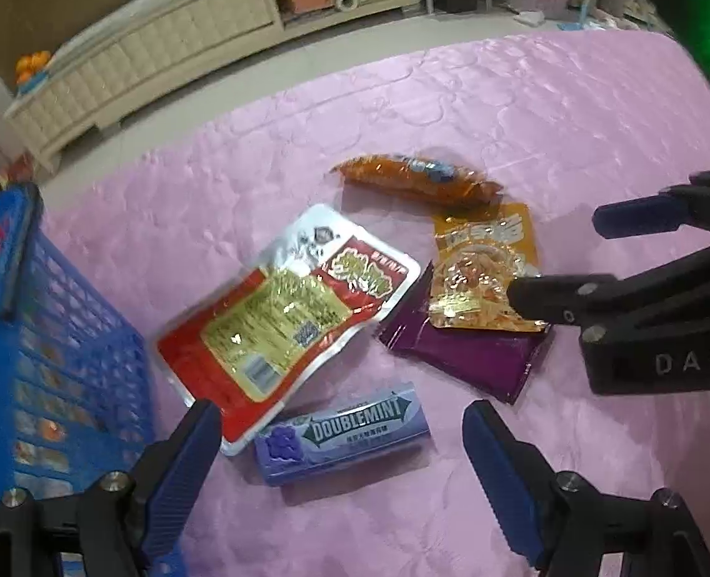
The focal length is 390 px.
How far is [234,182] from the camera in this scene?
27.2cm

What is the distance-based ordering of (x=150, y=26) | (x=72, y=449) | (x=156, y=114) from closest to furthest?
(x=72, y=449) < (x=150, y=26) < (x=156, y=114)

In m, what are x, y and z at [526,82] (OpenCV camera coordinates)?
(0.158, -0.189, 0.288)

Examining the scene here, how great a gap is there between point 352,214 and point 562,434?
175 millimetres

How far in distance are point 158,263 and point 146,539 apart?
225mm

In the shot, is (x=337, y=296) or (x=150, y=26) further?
(x=150, y=26)

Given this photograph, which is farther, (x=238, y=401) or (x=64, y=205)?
(x=64, y=205)

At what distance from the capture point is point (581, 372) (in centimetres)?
16.9

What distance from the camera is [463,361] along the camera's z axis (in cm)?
17.6

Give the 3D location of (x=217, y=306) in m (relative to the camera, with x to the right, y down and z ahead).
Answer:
(-0.074, 0.009, 0.197)

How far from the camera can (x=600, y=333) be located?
3.35 inches

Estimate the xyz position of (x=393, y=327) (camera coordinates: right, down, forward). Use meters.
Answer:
(0.020, 0.020, 0.193)

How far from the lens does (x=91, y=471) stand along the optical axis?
0.372 feet

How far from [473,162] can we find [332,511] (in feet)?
0.754

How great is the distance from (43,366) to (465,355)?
18.3cm

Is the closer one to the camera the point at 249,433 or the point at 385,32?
the point at 249,433

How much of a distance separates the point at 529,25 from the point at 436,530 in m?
1.690

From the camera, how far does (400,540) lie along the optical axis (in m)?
0.146

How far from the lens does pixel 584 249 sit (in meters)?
0.202

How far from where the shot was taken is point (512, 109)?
0.886ft

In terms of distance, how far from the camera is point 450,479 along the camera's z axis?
0.157 meters

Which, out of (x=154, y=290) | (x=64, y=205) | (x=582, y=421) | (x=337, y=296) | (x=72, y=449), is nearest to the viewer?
(x=72, y=449)

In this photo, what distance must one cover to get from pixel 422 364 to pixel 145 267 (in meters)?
0.201
